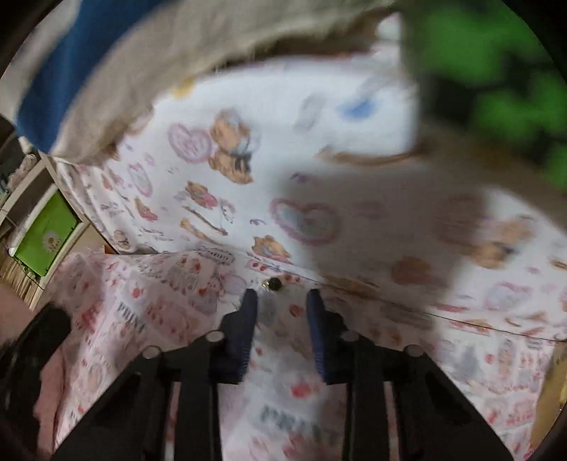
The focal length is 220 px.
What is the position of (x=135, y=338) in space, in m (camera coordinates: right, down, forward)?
(-0.130, 0.088, 0.147)

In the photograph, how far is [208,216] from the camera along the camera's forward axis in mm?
145

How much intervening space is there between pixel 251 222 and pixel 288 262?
0.037 metres

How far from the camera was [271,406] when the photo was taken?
0.350 feet

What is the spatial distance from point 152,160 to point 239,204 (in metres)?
0.069

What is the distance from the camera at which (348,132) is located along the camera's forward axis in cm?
6.4

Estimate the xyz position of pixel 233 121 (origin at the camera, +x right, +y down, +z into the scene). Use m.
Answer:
(-0.020, -0.049, 0.080)

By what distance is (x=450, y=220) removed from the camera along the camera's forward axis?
0.217 ft

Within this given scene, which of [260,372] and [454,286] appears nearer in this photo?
[454,286]

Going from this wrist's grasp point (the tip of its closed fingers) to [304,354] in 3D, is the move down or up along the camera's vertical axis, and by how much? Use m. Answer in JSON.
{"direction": "down", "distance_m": 0.040}

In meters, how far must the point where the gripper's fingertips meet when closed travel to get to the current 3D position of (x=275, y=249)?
0.031

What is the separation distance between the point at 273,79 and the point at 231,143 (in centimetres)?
3.5

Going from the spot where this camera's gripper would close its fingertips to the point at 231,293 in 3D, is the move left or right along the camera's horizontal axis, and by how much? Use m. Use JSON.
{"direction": "left", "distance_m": 0.041}

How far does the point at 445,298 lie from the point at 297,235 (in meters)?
0.099

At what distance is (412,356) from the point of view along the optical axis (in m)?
0.064

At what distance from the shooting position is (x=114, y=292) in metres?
0.181

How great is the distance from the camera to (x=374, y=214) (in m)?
0.083

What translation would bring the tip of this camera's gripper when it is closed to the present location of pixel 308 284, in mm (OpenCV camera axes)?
(20, -2, 35)

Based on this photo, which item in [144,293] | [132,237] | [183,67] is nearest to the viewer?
[183,67]

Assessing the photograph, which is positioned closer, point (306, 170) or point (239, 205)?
point (306, 170)

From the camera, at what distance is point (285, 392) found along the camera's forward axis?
0.372 ft

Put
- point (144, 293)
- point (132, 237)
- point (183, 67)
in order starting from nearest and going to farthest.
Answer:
point (183, 67)
point (144, 293)
point (132, 237)

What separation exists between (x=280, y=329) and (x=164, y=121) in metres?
0.150

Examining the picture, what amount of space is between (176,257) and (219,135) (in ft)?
0.484

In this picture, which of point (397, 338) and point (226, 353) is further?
point (397, 338)

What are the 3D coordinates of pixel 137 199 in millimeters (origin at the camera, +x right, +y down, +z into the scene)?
(-134, -37, 167)

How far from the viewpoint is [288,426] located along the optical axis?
0.097 meters
